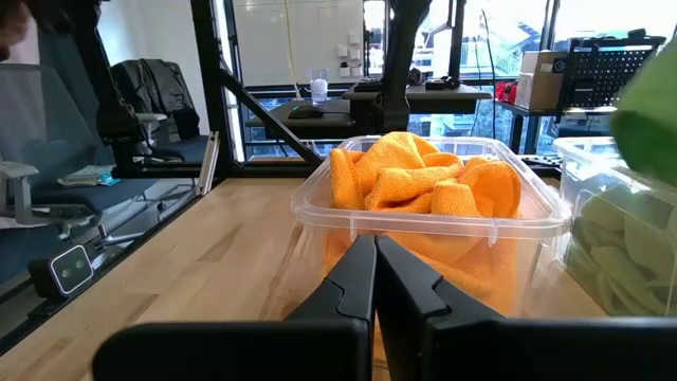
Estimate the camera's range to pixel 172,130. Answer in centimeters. about 247.3 cm
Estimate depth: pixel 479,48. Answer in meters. about 3.325 m
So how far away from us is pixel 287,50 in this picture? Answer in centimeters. about 362.9 cm
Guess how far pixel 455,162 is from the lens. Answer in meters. about 0.327 m
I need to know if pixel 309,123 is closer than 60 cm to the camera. no
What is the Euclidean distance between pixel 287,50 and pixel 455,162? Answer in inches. about 145.0 in
